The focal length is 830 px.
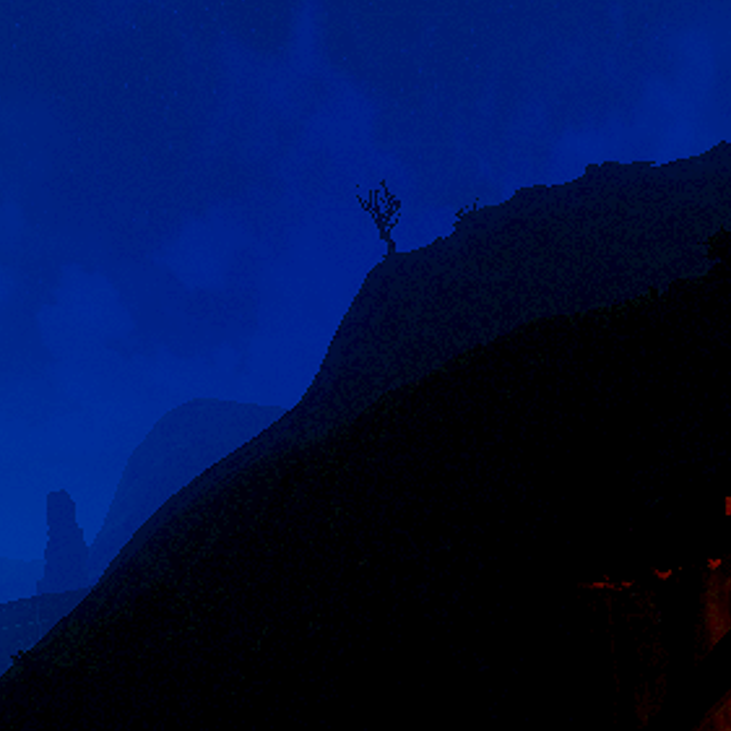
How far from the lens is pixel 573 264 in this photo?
34058mm

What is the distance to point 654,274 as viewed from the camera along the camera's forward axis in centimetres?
3145

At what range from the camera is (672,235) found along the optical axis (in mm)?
33395

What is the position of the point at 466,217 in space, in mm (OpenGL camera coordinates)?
(4833, 6750, -40758)

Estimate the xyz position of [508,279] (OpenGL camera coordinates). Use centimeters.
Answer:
(596, 352, -3546)

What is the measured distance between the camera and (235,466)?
105 feet

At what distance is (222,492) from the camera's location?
18099 mm

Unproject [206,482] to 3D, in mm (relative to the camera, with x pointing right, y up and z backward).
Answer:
(-6034, -4541, -33091)

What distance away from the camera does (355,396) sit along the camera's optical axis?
33.8 metres

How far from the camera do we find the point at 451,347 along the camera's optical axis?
33.7m

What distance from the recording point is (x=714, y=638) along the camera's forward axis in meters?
5.54

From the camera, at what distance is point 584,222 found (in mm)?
35794
